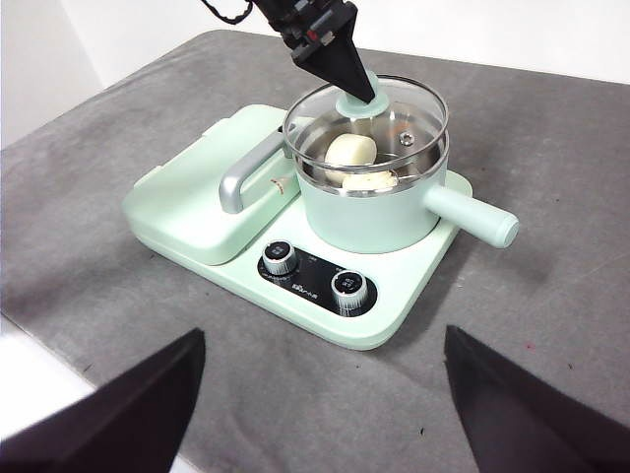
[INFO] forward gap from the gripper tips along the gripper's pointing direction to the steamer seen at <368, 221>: 29.5 cm.
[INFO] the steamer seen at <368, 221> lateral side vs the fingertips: Right.
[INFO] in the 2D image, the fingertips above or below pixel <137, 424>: Above.
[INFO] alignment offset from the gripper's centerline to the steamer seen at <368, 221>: 4.3 cm to the right, then 6.9 cm down.
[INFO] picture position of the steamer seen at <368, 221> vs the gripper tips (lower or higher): Higher.
